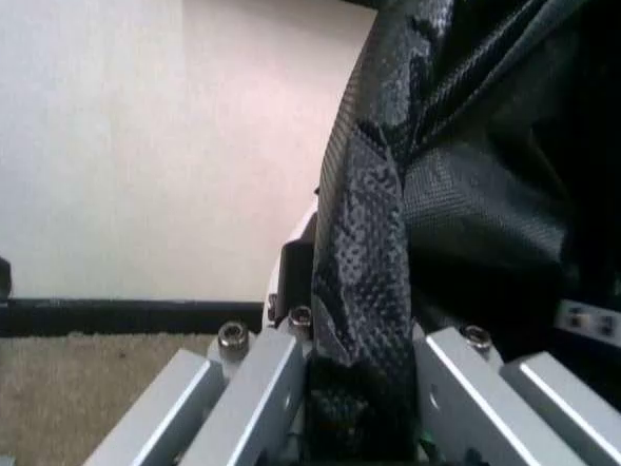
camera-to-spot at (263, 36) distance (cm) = 36.8
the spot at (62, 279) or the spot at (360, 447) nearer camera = spot at (360, 447)
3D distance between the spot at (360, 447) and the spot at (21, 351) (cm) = 55.7
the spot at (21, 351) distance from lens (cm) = 45.3
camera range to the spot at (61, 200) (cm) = 39.9
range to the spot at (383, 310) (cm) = 8.8
